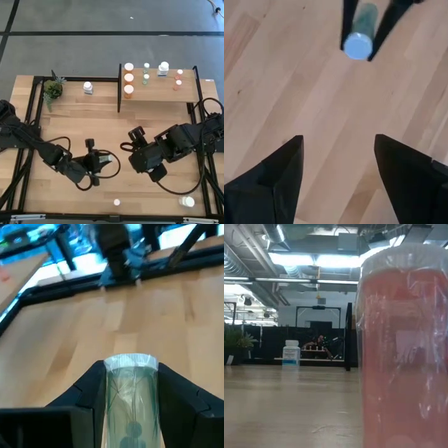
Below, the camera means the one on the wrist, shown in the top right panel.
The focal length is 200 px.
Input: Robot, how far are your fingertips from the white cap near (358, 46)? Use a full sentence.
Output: From the fingertips, the distance to the white cap near (358, 46) comes to 117 mm.
